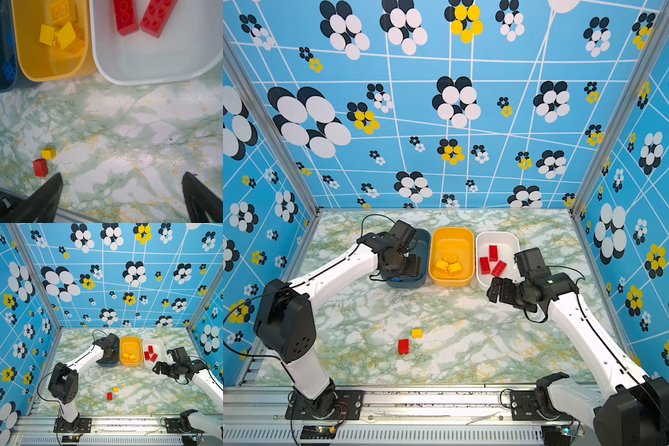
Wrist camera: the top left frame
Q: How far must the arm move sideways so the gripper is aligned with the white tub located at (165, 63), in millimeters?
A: Right: 73 mm.
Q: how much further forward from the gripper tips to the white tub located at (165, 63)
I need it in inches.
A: 5.8 in.
